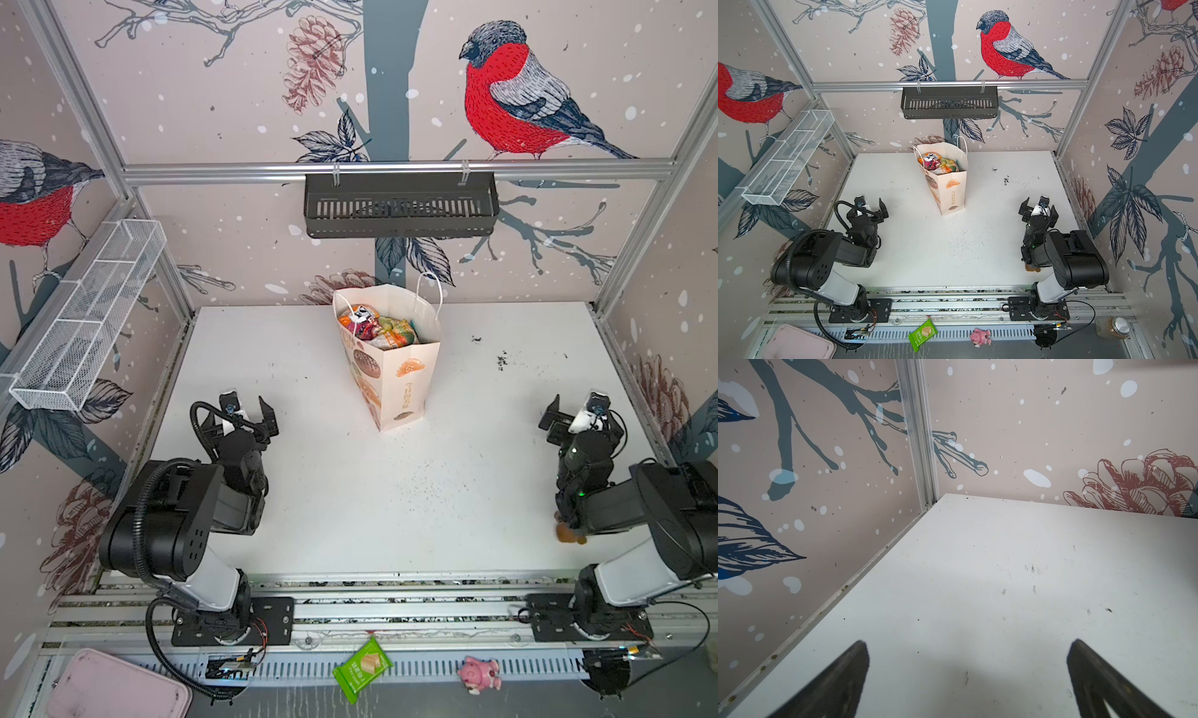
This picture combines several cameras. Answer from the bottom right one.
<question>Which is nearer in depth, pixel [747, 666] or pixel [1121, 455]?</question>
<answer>Pixel [747, 666].</answer>
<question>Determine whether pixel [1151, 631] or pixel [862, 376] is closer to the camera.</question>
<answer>Pixel [1151, 631] is nearer the lens.</answer>
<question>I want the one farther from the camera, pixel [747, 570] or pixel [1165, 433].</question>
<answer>Pixel [1165, 433].</answer>
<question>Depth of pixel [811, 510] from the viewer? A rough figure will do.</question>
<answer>The camera is 30 centimetres from pixel [811, 510].</answer>
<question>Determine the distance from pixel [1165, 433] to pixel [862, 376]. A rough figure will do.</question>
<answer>53 centimetres or so.</answer>
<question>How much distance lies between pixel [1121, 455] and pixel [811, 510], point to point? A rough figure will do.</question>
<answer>Straight line: 54 centimetres.</answer>
